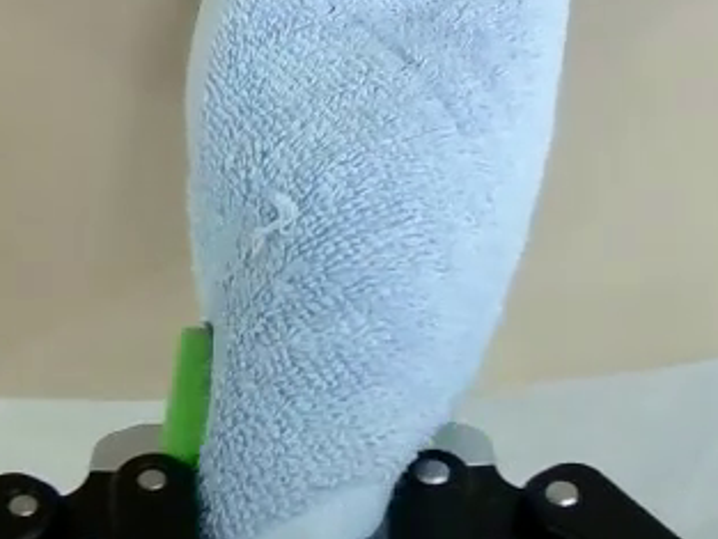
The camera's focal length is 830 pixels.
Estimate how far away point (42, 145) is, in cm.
26.7
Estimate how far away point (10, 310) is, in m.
0.294
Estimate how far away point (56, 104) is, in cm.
26.1
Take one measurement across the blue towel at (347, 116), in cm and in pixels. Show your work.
Physical span ≈ 6.4 cm
Endpoints: (190, 91), (550, 149)
Span in the image = √((550 - 190)² + (149 - 91)²) = 365 px
